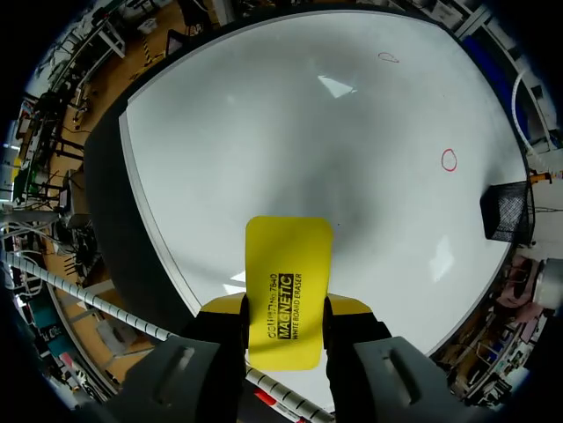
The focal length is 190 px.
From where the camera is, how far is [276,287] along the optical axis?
91 mm

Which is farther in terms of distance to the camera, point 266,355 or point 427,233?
point 427,233

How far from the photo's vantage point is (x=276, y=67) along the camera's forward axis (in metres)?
0.165

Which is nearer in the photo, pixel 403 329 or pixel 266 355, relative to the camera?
pixel 266 355

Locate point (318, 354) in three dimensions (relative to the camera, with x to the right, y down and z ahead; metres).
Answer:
(0.019, 0.084, 0.088)

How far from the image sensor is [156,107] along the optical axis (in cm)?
16.4

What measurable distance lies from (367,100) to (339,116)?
0.153 ft

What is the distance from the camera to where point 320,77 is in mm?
165

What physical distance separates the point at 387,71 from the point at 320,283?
268 mm

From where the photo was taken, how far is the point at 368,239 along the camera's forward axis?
0.165 meters

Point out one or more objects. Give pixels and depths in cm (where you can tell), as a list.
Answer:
- board (290, 132): 16.5 cm
- holder (503, 212)
- eraser (289, 256): 9.3 cm

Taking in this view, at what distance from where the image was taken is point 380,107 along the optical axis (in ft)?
0.540

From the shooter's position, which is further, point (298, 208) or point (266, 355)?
point (298, 208)

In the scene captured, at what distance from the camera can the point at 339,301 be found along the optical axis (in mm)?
86

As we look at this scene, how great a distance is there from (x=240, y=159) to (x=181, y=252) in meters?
0.110

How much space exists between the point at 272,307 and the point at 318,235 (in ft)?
0.149

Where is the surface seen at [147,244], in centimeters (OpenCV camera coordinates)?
(-15.6, 3.2, 16.4)

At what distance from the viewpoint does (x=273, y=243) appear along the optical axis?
9.3cm
